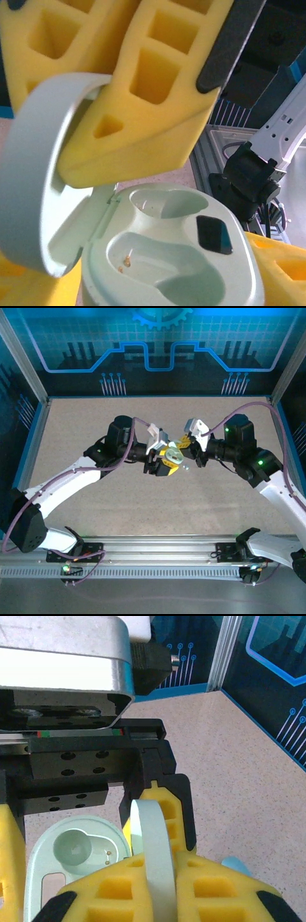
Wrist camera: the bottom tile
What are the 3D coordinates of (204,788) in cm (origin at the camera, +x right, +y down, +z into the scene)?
(11.4, 4.3, 55.1)

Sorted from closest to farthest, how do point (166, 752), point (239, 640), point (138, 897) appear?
point (138, 897), point (166, 752), point (239, 640)

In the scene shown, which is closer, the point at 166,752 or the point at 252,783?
the point at 166,752

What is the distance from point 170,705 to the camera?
77.0 cm

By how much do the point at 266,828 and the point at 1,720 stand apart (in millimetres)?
513

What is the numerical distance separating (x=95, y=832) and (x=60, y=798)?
0.167 ft

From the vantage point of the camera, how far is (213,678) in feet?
2.92

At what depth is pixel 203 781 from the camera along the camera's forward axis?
564 millimetres

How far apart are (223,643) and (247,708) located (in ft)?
0.74

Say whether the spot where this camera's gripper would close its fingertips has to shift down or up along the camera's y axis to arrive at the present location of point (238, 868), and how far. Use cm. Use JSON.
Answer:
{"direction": "down", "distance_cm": 12.8}

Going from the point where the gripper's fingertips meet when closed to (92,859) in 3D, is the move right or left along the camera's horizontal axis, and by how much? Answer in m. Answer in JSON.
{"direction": "left", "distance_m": 0.030}

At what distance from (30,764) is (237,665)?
836 mm

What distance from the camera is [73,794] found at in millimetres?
146

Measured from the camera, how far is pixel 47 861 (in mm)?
97

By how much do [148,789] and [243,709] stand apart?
776mm

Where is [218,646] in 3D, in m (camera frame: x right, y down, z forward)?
(0.215, -0.403, 0.812)

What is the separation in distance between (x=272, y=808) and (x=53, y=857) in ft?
1.71

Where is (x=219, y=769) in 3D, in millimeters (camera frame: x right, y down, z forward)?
(161, 1, 596)

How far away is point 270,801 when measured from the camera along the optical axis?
0.54 meters

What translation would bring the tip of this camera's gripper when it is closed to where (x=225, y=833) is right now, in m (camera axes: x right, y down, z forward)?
(0.136, 0.088, 0.384)

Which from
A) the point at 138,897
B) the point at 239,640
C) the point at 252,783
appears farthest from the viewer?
the point at 239,640

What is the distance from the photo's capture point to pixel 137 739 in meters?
0.14

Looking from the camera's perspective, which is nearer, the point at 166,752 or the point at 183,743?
the point at 166,752

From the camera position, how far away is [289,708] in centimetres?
65.5

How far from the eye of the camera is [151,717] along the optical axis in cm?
71.9

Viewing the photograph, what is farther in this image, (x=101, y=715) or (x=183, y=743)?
(x=183, y=743)

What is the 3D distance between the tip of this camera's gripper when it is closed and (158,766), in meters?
0.05
